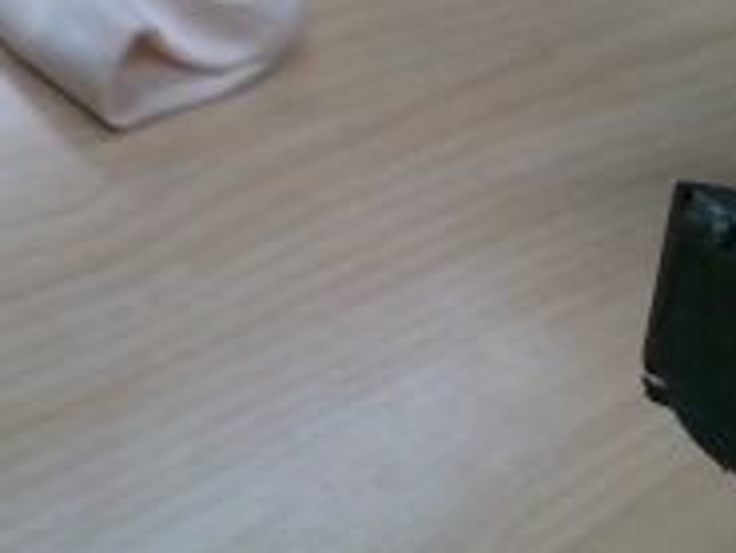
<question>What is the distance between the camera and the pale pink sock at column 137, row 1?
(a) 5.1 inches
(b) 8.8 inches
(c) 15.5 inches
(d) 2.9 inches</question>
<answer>(b) 8.8 inches</answer>
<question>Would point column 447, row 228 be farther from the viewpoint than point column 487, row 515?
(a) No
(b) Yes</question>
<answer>(b) Yes</answer>
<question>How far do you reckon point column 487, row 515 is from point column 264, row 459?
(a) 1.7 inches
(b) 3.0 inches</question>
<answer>(a) 1.7 inches</answer>
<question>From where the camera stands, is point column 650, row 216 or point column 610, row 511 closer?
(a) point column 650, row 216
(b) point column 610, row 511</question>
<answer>(b) point column 610, row 511</answer>
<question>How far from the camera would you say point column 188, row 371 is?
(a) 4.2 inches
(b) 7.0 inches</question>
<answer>(b) 7.0 inches</answer>
